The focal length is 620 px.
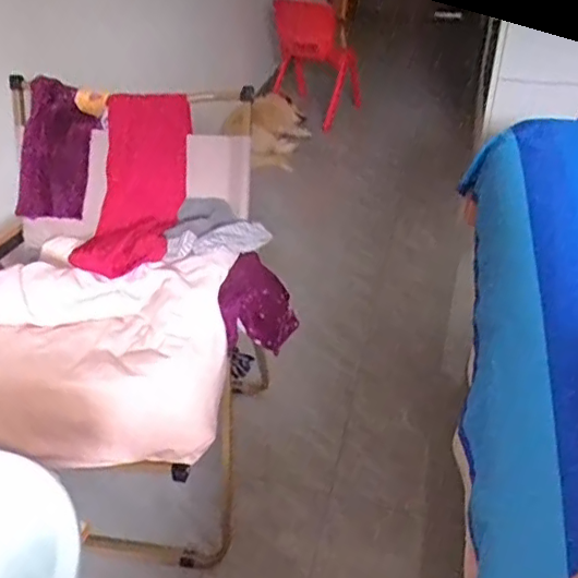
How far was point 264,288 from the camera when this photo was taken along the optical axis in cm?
105.2

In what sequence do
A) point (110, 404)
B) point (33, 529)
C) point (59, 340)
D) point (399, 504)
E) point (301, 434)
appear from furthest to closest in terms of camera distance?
point (301, 434) → point (399, 504) → point (59, 340) → point (110, 404) → point (33, 529)

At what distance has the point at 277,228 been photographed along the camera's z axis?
2502 mm

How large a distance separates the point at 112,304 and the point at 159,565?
52.6 cm

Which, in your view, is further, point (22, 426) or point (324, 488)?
point (324, 488)

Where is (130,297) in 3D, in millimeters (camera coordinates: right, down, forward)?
(-286, 15, 1117)

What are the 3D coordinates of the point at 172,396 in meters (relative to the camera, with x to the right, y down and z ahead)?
(-0.171, 0.158, 0.911)

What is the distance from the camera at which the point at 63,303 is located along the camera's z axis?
1.086 metres

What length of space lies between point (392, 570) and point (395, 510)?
12.2cm

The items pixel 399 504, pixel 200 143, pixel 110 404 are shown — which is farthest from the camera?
pixel 399 504

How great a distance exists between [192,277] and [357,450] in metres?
0.683

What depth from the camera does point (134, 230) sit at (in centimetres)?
113.8

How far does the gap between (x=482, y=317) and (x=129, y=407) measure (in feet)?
2.059

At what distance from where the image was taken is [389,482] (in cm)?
139.2

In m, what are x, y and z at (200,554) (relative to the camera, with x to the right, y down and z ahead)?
(-0.173, 0.517, 1.204)

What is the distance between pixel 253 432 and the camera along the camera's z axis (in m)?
1.440

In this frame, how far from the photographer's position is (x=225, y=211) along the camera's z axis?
120.0 cm

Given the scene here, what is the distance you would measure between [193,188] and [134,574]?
751mm

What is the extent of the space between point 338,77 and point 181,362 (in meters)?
2.023

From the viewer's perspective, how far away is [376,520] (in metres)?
1.322

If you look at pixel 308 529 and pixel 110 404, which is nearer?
pixel 110 404

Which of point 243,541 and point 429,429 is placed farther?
point 429,429

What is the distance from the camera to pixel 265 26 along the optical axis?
8.577ft
